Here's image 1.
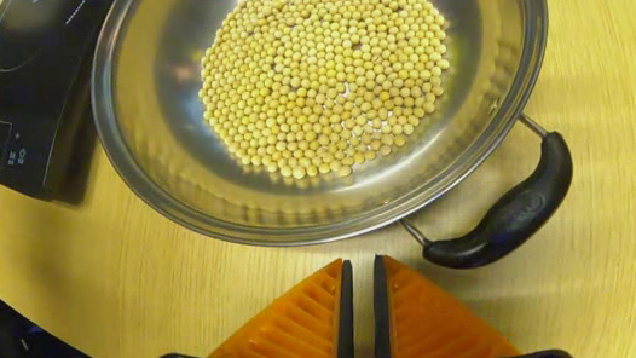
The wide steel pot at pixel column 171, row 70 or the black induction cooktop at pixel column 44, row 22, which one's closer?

The wide steel pot is closest.

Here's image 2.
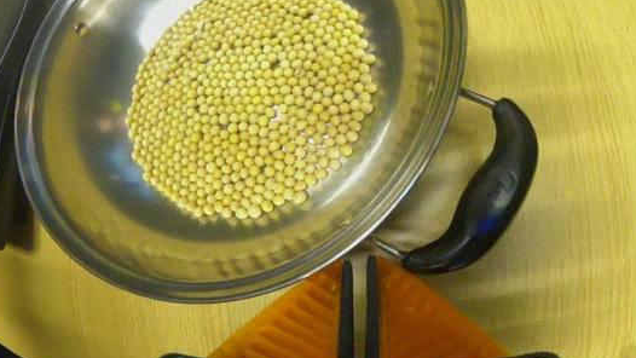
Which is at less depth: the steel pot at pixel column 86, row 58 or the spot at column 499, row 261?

The spot at column 499, row 261 is nearer.

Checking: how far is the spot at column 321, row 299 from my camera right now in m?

Estimated at 0.125 meters.

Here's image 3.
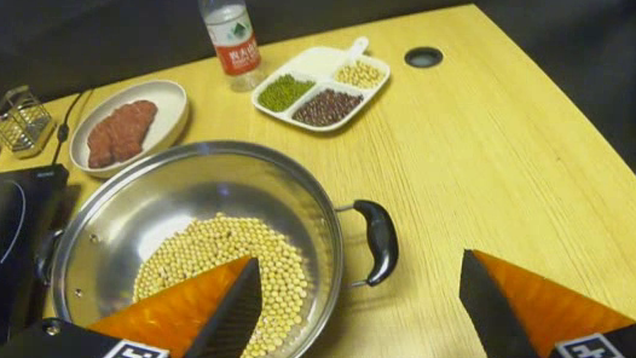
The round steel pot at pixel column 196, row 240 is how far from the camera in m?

It's about 0.381 meters away.

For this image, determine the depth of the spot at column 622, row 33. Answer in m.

0.478 meters from the camera.

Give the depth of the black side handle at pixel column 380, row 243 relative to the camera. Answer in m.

Approximately 0.275 meters.

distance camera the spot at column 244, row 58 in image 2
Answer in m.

Approximately 0.218 meters.

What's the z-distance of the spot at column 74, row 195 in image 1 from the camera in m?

Somewhere near 0.298 meters.

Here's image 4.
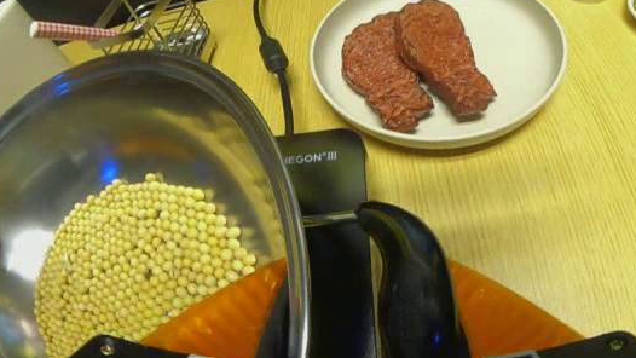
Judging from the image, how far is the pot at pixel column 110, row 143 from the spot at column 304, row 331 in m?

0.199 meters

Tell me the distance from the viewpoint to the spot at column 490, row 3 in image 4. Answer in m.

0.298 meters, roughly.

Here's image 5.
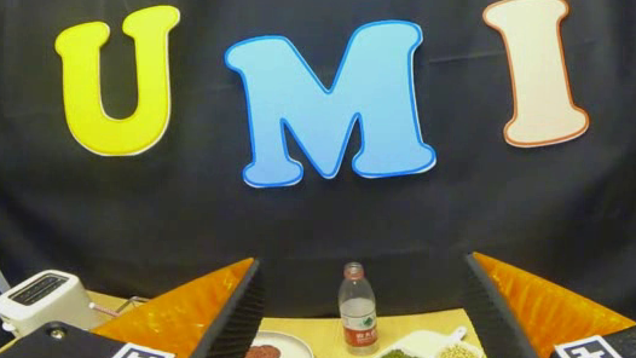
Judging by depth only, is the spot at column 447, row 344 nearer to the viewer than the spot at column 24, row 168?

Yes

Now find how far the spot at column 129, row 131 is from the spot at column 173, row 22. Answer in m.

Approximately 0.256 meters.

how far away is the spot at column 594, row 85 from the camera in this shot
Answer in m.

Its depth is about 0.574 meters.

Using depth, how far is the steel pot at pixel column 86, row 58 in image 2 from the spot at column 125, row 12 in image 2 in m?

0.048 meters or so.

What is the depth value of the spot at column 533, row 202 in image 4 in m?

It's about 0.222 meters away.

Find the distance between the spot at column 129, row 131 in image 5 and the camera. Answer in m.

The spot at column 129, row 131 in image 5 sits about 0.702 meters away.

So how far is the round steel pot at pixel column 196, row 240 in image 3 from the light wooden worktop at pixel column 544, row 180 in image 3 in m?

Looks like 0.349 meters.

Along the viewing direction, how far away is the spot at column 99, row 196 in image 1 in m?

Roughly 0.288 meters.

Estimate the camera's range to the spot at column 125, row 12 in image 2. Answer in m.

Roughly 0.232 meters.

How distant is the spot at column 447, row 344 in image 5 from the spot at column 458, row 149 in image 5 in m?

They're about 0.410 meters apart.

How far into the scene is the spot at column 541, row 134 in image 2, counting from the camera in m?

The spot at column 541, row 134 in image 2 sits about 0.181 meters away.

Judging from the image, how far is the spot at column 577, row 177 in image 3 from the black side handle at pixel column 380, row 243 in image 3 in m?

About 0.213 meters.

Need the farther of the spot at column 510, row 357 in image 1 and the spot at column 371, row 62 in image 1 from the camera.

The farther one is the spot at column 371, row 62 in image 1.

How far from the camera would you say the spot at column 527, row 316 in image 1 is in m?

Looks like 0.185 meters.

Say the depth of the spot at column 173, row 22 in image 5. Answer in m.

About 0.648 meters.

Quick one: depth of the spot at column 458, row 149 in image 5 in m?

I'd say 0.657 meters.

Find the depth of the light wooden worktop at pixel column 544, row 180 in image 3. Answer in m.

Somewhere near 0.326 meters.

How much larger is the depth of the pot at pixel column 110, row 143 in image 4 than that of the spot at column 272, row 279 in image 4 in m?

By about 0.099 meters.

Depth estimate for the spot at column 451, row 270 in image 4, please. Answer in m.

About 0.128 meters.

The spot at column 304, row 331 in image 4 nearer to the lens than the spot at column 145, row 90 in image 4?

Yes

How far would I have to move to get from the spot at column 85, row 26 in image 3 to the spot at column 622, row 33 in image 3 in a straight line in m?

Close to 0.982 meters.

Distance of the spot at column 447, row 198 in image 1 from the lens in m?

Close to 0.210 meters.

